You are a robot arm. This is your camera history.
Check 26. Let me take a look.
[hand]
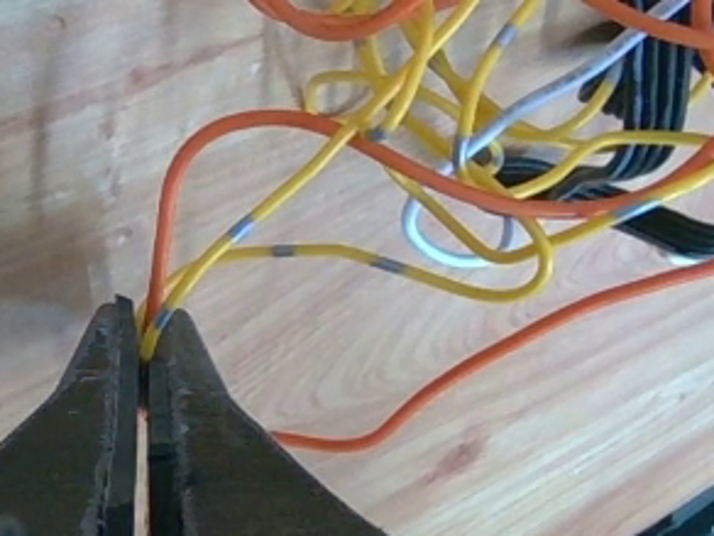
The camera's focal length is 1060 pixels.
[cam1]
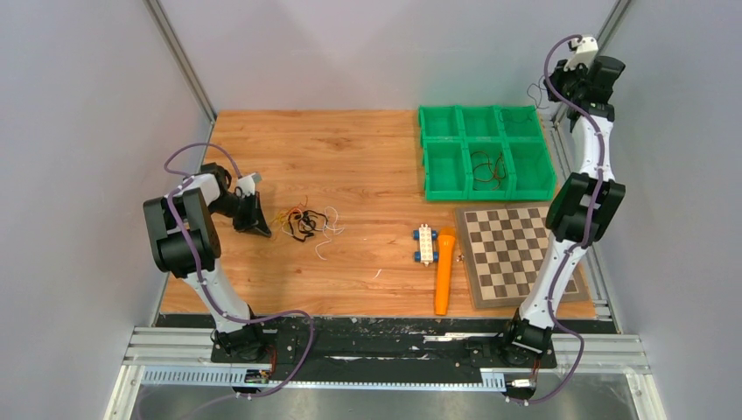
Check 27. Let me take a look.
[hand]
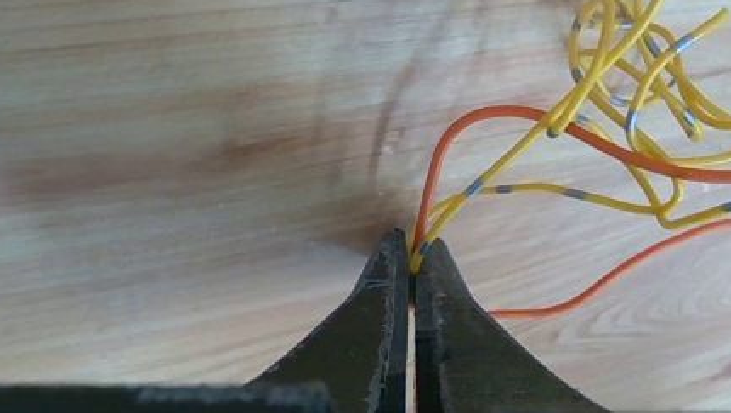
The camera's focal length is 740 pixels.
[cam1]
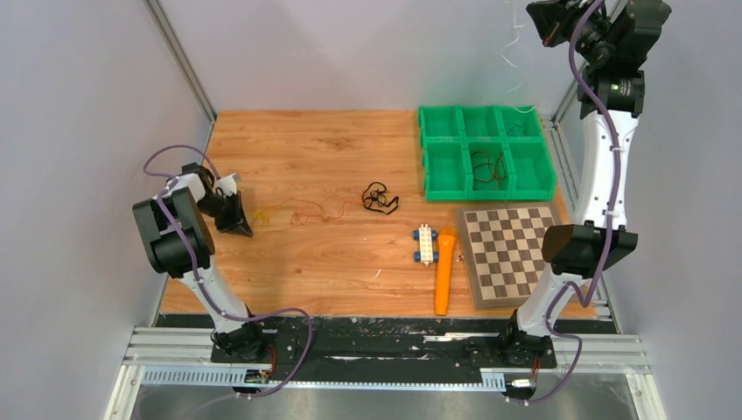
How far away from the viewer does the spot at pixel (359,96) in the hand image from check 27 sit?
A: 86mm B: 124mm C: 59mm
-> B
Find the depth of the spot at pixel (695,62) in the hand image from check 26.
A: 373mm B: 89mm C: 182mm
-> C
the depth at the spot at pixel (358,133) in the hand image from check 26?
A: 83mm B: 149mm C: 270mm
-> B
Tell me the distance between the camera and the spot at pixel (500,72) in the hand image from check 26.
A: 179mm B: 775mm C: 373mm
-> A
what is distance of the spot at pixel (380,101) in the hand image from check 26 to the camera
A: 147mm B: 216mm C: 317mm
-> A
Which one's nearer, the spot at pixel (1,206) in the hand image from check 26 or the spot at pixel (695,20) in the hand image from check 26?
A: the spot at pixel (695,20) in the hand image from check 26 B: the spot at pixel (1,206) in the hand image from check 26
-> B
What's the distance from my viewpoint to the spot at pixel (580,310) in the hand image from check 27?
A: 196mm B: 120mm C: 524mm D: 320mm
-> A
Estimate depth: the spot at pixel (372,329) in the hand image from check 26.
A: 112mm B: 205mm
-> B
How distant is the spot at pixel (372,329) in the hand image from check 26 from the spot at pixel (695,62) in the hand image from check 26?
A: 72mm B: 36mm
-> A
